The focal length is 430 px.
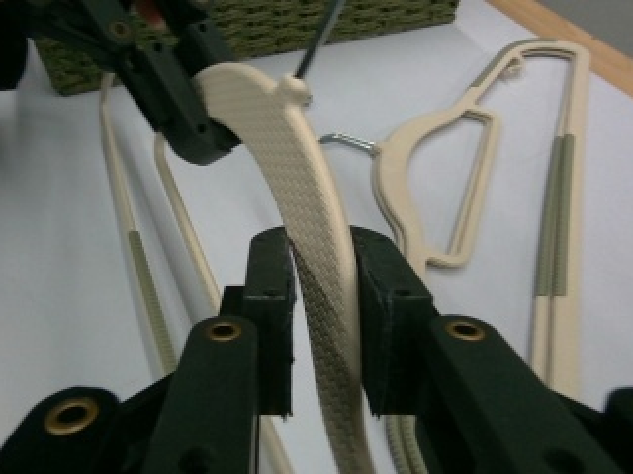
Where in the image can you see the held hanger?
[311,245]

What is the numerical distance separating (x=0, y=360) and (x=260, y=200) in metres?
0.16

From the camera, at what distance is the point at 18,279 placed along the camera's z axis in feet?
0.73

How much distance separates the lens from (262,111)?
0.317 feet

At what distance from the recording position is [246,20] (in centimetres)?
33.9

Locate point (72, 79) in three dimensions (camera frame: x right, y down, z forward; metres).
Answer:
(-0.188, -0.121, 0.314)

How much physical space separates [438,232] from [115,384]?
19.8cm

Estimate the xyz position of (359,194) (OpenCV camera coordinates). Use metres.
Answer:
(0.027, -0.028, 0.283)

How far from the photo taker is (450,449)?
2.55 inches

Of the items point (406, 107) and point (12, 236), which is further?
point (406, 107)

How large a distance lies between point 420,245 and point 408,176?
0.200 feet

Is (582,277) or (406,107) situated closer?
(582,277)

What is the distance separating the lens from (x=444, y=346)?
0.223 ft

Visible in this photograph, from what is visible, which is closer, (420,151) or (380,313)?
(380,313)

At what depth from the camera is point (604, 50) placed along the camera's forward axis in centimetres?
46.4

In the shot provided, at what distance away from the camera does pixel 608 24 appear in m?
1.31

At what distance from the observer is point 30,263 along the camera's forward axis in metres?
0.23

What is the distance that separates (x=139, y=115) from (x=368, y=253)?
28.0cm
